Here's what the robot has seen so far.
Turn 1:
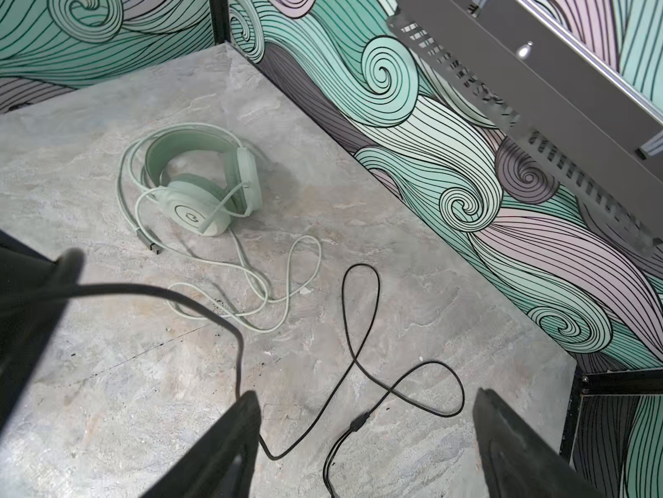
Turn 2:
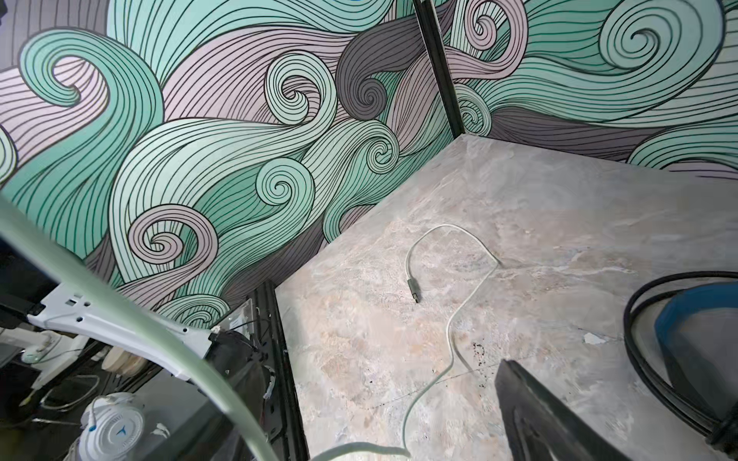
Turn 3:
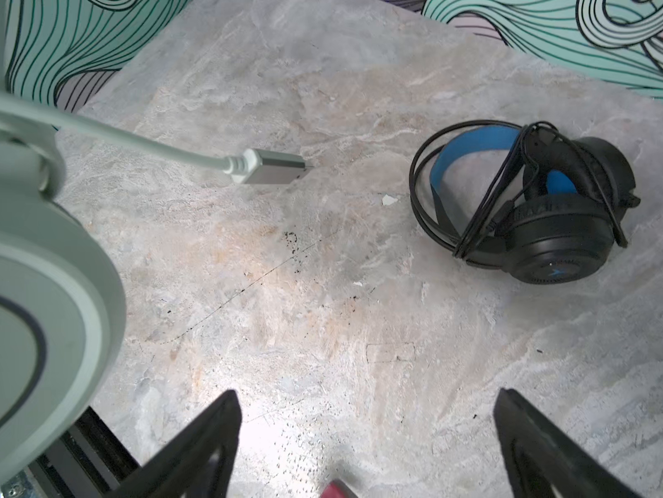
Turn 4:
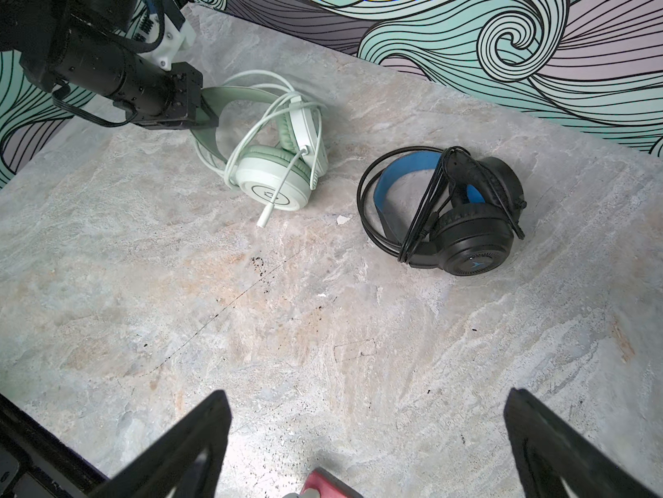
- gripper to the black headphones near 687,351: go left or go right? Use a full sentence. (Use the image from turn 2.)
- The lateral correction needed for the black headphones near 687,351 is to the right.
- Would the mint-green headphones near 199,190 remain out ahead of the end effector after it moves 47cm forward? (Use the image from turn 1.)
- no
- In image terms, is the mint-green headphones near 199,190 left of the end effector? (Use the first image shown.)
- yes
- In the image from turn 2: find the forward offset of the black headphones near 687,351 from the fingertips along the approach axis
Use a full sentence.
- Looking down the gripper's axis, the fingertips are behind the black headphones near 687,351 by 12.9cm.
